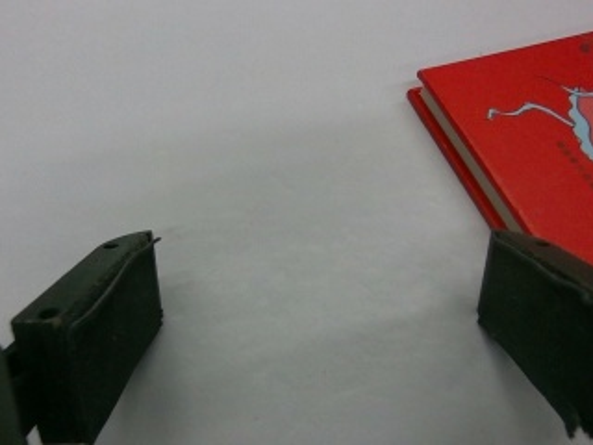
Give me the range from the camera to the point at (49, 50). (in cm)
14.8 centimeters from the camera.

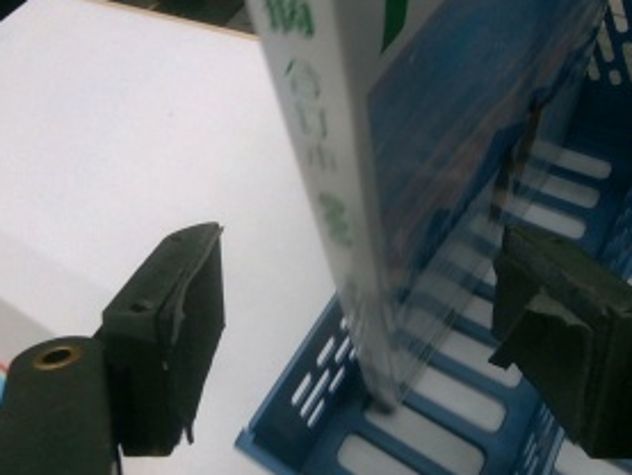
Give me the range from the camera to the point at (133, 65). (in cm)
43.2 centimeters from the camera.

